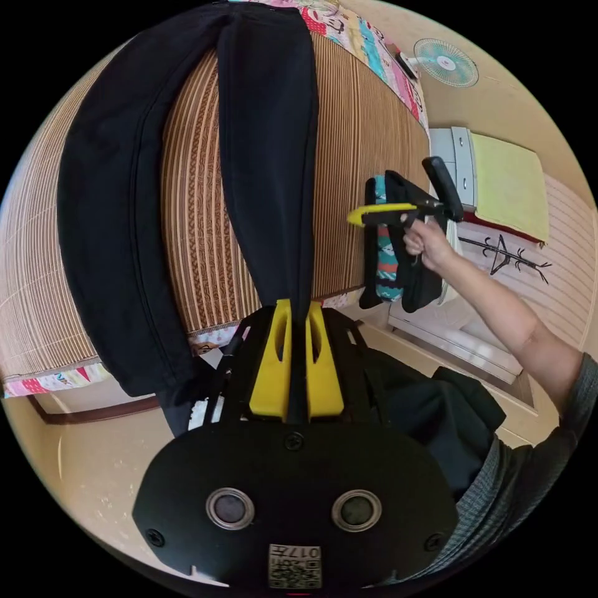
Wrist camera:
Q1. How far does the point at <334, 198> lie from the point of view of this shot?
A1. 12.6 inches

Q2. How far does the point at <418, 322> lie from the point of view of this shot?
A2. 91.6 inches

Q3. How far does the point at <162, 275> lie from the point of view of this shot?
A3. 6.9 inches

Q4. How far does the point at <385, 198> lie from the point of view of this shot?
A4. 13.2 inches

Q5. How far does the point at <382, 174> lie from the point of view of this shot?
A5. 14.9 inches

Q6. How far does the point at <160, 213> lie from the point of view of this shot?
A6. 6.0 inches

